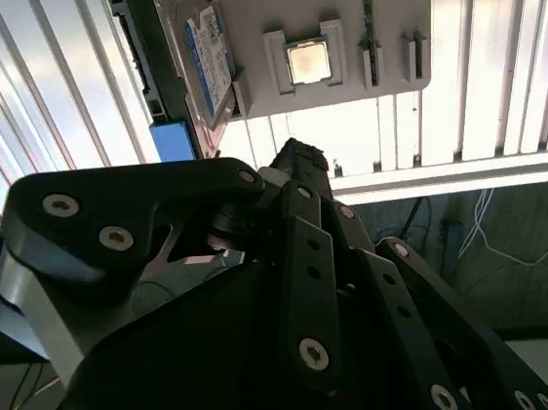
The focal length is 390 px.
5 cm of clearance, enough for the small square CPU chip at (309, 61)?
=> Yes.
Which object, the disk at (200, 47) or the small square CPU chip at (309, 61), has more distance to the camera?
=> That would be the small square CPU chip.
